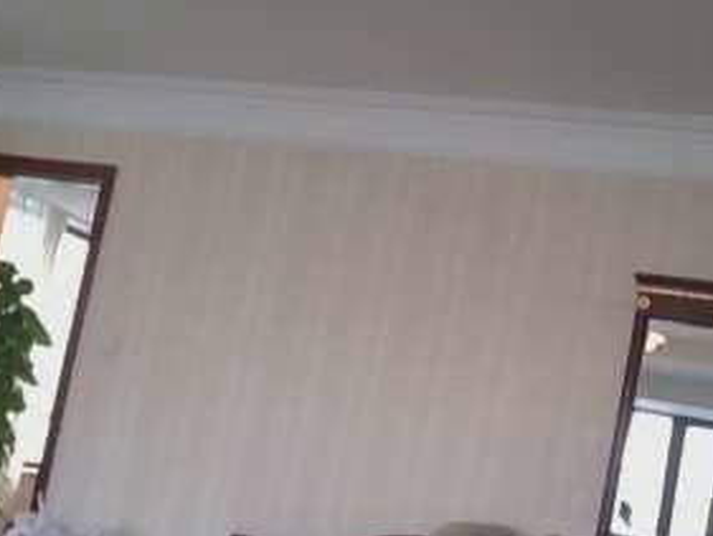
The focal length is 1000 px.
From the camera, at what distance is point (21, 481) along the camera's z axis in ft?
16.918

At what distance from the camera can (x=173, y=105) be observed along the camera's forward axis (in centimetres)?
458.0

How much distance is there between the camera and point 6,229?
5.202m

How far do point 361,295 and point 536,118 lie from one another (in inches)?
38.73

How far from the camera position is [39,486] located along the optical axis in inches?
171.49

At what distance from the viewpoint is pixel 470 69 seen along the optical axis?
3795 mm

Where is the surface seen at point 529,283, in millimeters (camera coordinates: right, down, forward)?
(665, 59, 3858)

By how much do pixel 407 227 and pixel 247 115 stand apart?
2.947 ft

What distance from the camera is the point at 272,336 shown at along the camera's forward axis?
416.5cm

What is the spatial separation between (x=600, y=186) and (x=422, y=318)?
33.57 inches

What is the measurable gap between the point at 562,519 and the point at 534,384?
1.701 ft

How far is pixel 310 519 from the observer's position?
12.845 ft

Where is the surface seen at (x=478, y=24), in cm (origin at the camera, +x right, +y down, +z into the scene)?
(40.8, -79.9, 343.3)

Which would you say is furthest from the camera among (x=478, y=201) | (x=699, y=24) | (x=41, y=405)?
(x=41, y=405)

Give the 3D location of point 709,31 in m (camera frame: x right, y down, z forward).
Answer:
(1.089, -0.725, 3.132)

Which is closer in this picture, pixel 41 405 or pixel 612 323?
pixel 612 323

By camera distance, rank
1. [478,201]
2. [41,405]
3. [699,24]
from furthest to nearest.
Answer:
[41,405] → [478,201] → [699,24]

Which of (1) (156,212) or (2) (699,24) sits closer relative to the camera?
(2) (699,24)

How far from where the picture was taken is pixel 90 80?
15.585 feet

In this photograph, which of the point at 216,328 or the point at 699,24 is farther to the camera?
the point at 216,328

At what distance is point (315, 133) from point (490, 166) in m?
0.772

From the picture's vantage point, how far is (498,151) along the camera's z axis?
13.230 feet

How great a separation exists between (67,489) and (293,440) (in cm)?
106.1
